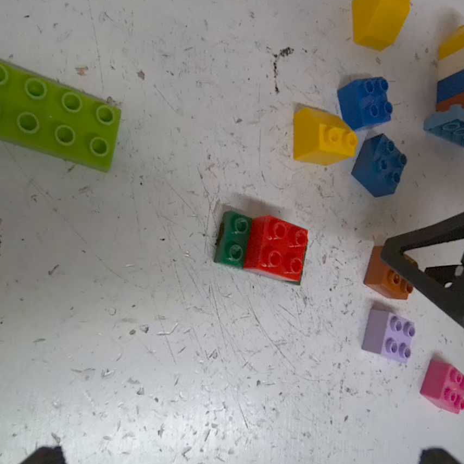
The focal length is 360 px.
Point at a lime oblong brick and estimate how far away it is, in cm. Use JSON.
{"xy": [44, 114], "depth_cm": 17.5}
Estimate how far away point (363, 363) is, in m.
0.290
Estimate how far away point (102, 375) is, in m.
0.197
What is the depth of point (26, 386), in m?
0.180
